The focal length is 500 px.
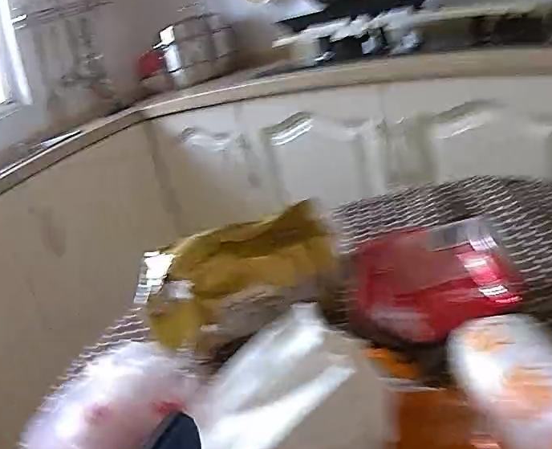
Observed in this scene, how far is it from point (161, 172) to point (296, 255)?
1.29 meters

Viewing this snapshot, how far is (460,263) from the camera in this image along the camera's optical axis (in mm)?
284

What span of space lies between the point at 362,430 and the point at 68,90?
1.99 meters

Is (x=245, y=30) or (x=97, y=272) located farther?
(x=245, y=30)

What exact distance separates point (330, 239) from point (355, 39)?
1016 mm

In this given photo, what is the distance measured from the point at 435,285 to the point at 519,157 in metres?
0.66

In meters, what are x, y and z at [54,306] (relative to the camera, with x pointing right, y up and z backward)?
(-0.627, -0.204, -1.269)

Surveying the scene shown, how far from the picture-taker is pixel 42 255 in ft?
4.07

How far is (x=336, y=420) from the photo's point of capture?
6.08 inches

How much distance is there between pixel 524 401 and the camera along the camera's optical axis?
0.515ft

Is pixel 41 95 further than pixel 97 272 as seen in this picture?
Yes

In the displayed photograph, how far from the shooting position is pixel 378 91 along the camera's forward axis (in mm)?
948

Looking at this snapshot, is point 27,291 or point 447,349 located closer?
point 447,349

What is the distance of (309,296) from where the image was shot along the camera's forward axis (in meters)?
0.30

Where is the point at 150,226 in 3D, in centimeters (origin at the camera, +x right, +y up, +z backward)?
(-39.5, 0.1, -151.9)

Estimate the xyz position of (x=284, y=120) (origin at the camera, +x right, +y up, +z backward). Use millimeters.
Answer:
(14, 241, -1139)

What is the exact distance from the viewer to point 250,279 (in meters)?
0.30

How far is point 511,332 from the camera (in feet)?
0.66

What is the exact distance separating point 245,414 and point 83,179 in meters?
1.30

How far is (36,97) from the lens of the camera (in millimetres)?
1732

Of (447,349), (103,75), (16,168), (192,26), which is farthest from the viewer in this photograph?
(103,75)

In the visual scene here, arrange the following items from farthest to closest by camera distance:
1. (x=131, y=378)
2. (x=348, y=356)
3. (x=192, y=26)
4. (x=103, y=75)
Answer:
(x=103, y=75), (x=192, y=26), (x=131, y=378), (x=348, y=356)

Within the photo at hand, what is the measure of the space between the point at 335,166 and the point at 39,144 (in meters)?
1.17
